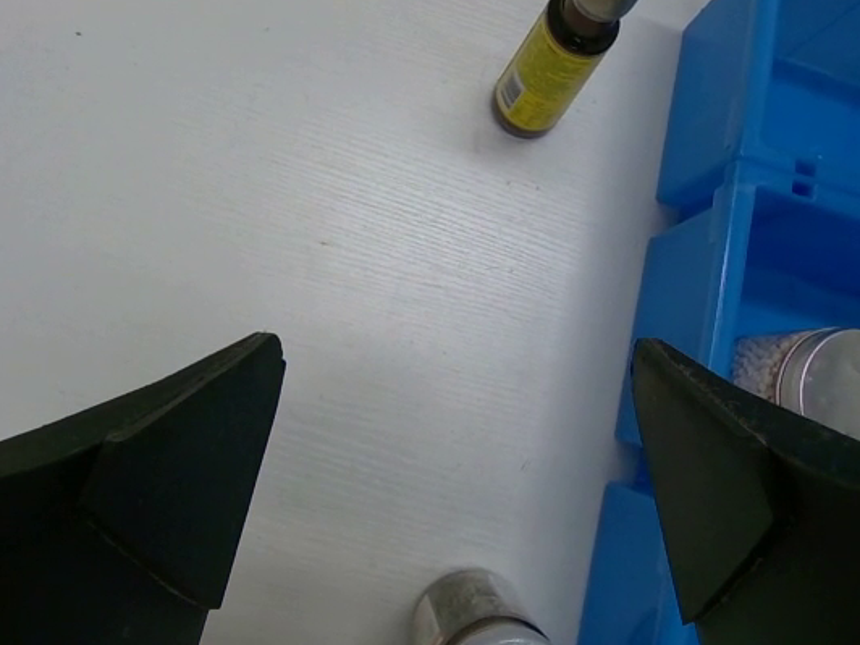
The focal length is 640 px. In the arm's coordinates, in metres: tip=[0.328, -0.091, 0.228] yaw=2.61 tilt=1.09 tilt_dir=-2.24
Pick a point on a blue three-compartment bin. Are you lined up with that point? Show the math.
Blue three-compartment bin: at (834, 168)
Spot straight below the gripper: (375, 378)
Gap right in the image ≈ 0.210 m
Gap up in the image ≈ 0.099 m
Image right, in the arm's axes = (cos(yaw), sin(yaw)) = (cos(2.61), sin(2.61)) = (-0.862, 0.507)
Image up, in the arm's axes = (-sin(yaw), cos(yaw)) = (-0.507, -0.862)
Move = gap right × image right + gap up × image up = 0.210 × (-0.862, 0.507) + 0.099 × (-0.507, -0.862) = (-0.231, 0.021) m
Target = tip + move = (0.328, -0.091) + (-0.231, 0.021) = (0.097, -0.070) m
Length of the move = √((-0.231)² + 0.021²) = 0.232 m
Lined up (within 0.02 m)? 0.232 ≥ 0.02, so no
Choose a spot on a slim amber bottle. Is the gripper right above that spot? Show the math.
Slim amber bottle: at (573, 34)
Spot straight below the gripper: (375, 378)
Gap right in the image ≈ 0.075 m
Gap up in the image ≈ 0.152 m
Image right, in the arm's axes = (cos(yaw), sin(yaw)) = (cos(2.61), sin(2.61)) = (-0.862, 0.507)
Image up, in the arm's axes = (-sin(yaw), cos(yaw)) = (-0.507, -0.862)
Move = gap right × image right + gap up × image up = 0.075 × (-0.862, 0.507) + 0.152 × (-0.507, -0.862) = (-0.142, -0.093) m
Target = tip + move = (0.328, -0.091) + (-0.142, -0.093) = (0.186, -0.184) m
Length of the move = √((-0.142)² + (-0.093)²) = 0.170 m
Lined up (within 0.02 m)? 0.170 ≥ 0.02, so no
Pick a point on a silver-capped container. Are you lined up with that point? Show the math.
Silver-capped container: at (849, 379)
Spot straight below the gripper: (375, 378)
Gap right in the image ≈ 0.168 m
Gap up in the image ≈ -0.004 m
Image right, in the arm's axes = (cos(yaw), sin(yaw)) = (cos(2.61), sin(2.61)) = (-0.862, 0.507)
Image up, in the arm's axes = (-sin(yaw), cos(yaw)) = (-0.507, -0.862)
Move = gap right × image right + gap up × image up = 0.168 × (-0.862, 0.507) + (-0.004) × (-0.507, -0.862) = (-0.143, 0.089) m
Target = tip + move = (0.328, -0.091) + (-0.143, 0.089) = (0.185, -0.002) m
Length of the move = √((-0.143)² + 0.089²) = 0.168 m
Lined up (within 0.02 m)? 0.168 ≥ 0.02, so no
